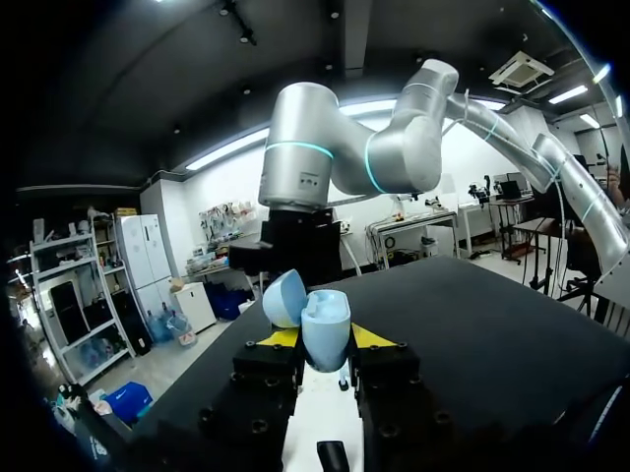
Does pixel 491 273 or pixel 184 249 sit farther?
pixel 184 249

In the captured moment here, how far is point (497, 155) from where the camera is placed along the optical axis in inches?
101.07

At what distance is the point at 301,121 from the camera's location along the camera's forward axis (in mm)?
228

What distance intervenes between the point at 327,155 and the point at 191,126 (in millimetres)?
3859

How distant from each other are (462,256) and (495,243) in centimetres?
80.8

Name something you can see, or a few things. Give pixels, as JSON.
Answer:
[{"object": "open blue earbud case", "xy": [317, 317]}]

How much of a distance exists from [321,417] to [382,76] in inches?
141.13

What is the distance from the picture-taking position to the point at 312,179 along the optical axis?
0.804ft

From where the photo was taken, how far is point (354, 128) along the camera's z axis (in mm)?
255

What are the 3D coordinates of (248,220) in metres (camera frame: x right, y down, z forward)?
(-1.307, -0.433, 3.164)

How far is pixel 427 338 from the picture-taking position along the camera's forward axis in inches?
10.59

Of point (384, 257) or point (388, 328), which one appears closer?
point (388, 328)

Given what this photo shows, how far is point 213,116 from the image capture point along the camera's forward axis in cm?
250.3

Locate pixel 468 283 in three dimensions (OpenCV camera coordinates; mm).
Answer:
(313, 82, 390)

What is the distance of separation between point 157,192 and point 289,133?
3925 millimetres

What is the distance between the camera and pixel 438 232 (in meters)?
2.846

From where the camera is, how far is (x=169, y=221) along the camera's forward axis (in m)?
2.786

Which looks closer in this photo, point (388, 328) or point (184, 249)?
point (388, 328)
